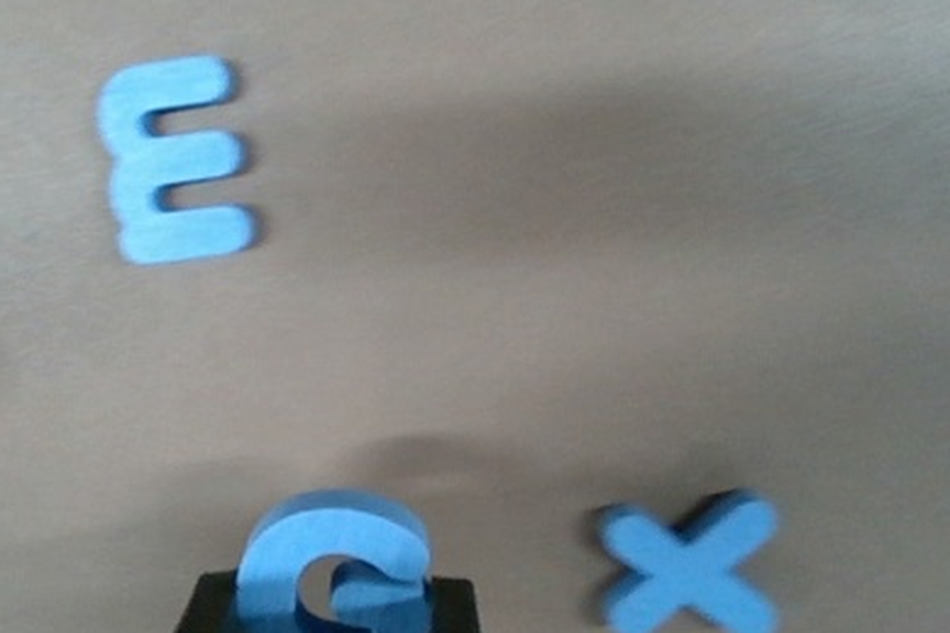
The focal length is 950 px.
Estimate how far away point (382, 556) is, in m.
0.151
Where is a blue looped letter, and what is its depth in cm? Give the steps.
Position in the image: (377, 590)
Edge pixels: (238, 586), (423, 586)
Size in pixels = 423 − 238 = 185 px
Real size ≈ 3.0 cm
Distance = focal length × real size / size in pixels = 950 × 3.0 / 185 = 15.4 cm
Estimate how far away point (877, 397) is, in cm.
18.6
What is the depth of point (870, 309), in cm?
18.4
